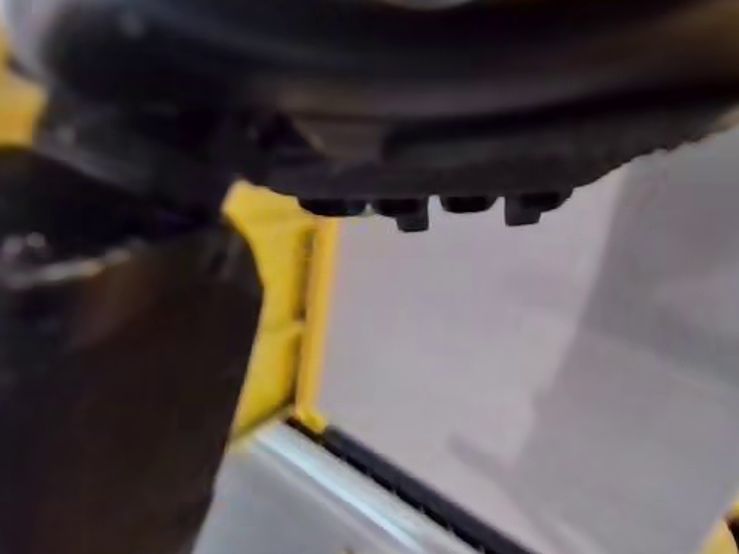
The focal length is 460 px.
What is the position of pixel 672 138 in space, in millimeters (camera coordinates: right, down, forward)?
(42, -19, 64)

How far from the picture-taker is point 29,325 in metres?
0.041

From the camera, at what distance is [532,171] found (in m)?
0.076

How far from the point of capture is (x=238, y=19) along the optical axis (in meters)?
0.052

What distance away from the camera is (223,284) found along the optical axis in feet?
0.201

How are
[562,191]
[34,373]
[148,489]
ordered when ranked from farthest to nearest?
[562,191]
[148,489]
[34,373]

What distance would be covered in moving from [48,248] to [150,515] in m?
0.043

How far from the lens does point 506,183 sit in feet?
0.265

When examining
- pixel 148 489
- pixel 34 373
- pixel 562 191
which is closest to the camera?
pixel 34 373

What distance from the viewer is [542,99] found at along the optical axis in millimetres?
54

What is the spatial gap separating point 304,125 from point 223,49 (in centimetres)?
1.2

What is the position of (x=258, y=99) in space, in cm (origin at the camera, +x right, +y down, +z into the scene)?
(-1.3, -2.2, 5.8)

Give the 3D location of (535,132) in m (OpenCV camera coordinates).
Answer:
(0.022, -0.019, 0.061)

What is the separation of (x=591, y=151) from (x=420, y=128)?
27 mm

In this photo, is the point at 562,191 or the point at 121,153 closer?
the point at 121,153

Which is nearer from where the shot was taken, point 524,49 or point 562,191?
point 524,49

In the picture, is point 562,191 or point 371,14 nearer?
point 371,14

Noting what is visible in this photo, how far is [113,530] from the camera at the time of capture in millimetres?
61

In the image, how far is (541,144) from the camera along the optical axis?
0.212 feet

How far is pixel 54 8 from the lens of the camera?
56 mm

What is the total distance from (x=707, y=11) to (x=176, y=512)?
93mm
